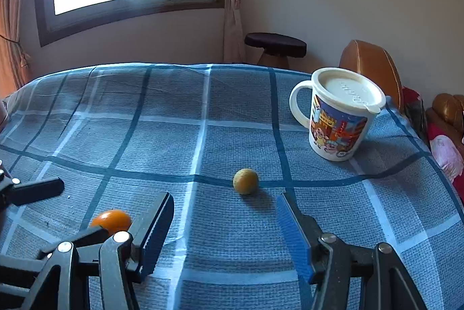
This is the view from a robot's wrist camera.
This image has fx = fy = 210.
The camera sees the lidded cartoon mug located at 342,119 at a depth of 7.8 inches.
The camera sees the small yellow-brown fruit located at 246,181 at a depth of 7.8 inches.
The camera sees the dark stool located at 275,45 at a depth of 65.6 inches.
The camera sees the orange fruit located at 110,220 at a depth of 5.5 inches.
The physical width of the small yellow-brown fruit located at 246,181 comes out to 1.0 inches.
